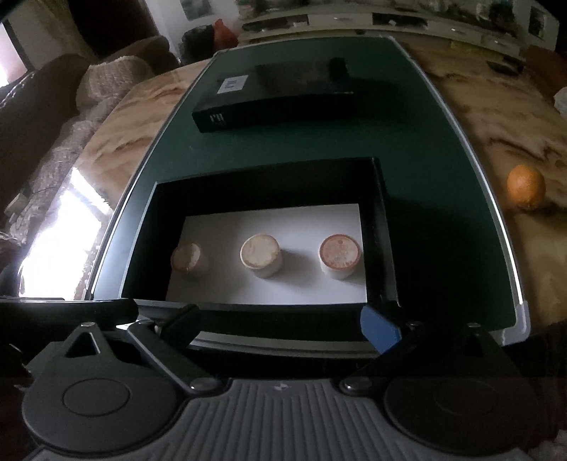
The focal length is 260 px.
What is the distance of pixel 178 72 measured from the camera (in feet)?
2.31

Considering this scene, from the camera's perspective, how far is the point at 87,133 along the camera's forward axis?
0.86 meters

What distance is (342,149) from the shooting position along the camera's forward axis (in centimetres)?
34.7

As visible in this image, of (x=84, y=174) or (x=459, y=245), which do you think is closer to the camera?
(x=459, y=245)

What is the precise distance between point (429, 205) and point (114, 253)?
1.412 feet

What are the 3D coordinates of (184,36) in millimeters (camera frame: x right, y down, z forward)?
(-767, -1634, 1504)

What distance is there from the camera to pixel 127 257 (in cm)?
32.6

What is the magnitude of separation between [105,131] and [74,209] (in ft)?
1.03

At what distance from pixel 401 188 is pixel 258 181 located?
173mm

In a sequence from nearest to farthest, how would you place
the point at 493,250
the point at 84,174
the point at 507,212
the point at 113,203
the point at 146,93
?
the point at 493,250, the point at 507,212, the point at 113,203, the point at 84,174, the point at 146,93

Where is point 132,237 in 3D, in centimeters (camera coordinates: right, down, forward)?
(-21.8, -1.0, 34.3)

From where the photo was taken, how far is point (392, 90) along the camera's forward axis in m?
0.41

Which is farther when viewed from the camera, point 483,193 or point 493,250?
point 483,193

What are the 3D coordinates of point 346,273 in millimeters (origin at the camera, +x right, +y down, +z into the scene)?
(61, 28, 244)

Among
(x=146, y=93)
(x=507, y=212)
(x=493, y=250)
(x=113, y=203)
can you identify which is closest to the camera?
(x=493, y=250)

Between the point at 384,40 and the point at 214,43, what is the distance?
5.233 ft

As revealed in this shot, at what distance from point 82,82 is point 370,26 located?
1.93 m

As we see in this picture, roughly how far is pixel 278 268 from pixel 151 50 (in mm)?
1613

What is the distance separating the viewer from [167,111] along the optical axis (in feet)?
1.79

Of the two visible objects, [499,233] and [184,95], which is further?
[184,95]

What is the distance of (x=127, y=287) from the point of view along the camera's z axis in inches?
9.47

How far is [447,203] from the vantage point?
0.28 meters

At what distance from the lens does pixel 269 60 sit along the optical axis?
0.56m
